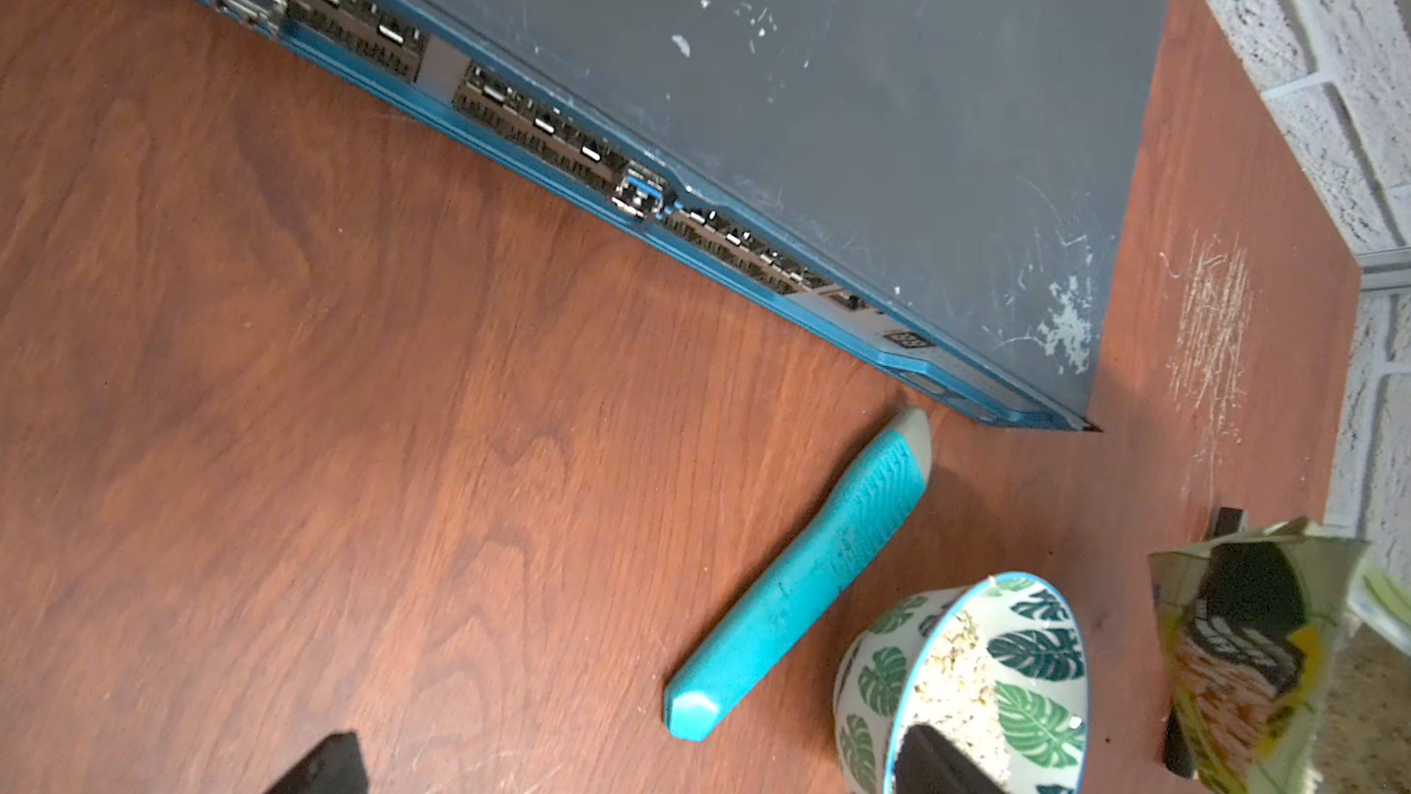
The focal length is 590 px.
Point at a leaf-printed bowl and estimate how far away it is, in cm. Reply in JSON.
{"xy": [1017, 608], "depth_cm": 23.7}
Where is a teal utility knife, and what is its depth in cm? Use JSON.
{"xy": [796, 590], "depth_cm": 21.9}
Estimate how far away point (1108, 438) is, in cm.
34.8
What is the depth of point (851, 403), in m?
0.25
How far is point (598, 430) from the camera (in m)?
0.19
